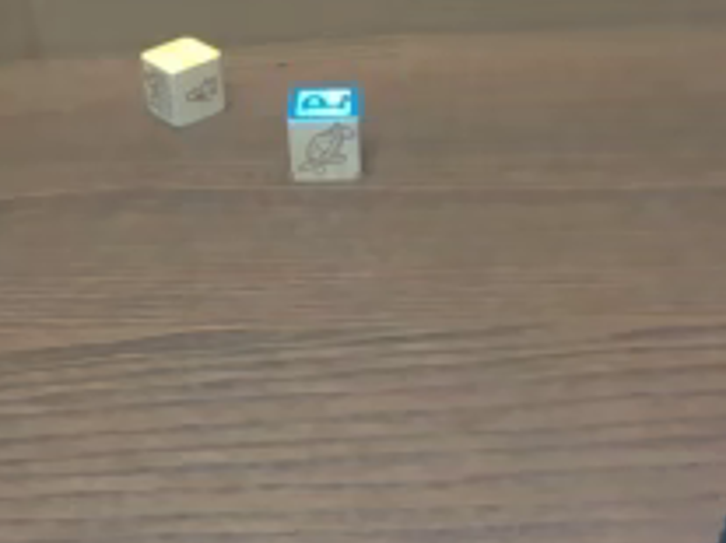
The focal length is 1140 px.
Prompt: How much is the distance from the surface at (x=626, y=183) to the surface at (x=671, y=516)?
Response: 17.9 centimeters

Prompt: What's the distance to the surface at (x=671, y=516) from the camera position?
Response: 33.9 centimeters

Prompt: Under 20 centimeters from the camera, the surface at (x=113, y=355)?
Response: No

